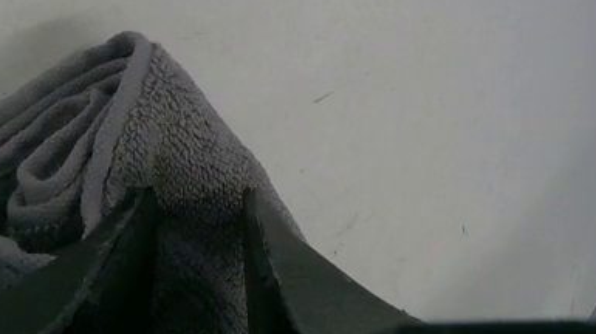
[request] Tell the distance of the fingers tips to the grey towel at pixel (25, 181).
[reply] 4.1 centimeters
